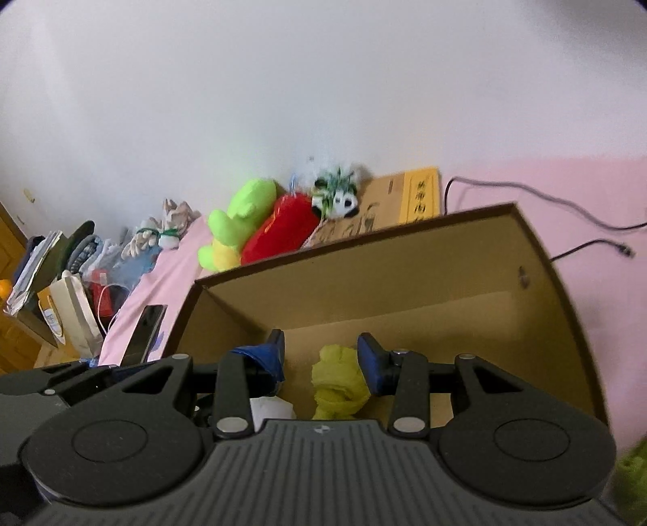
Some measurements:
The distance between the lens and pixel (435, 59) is 31.6 centimeters.
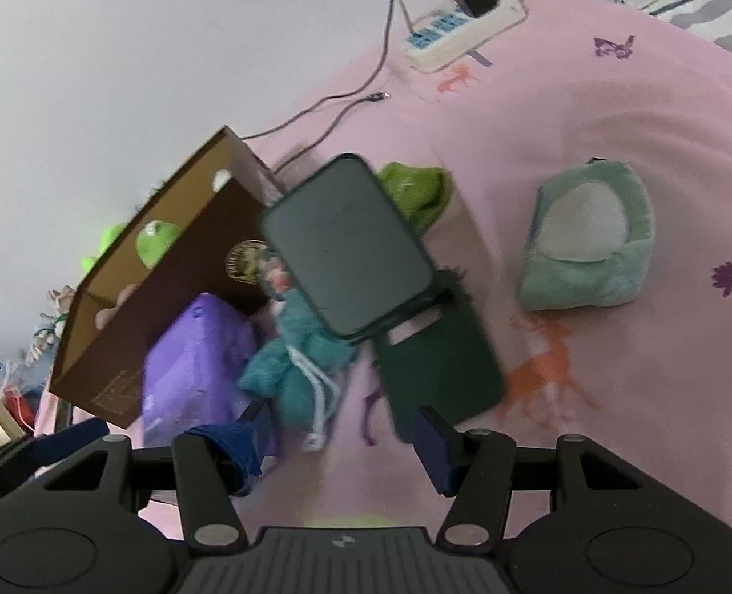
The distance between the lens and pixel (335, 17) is 58.7 centimeters.
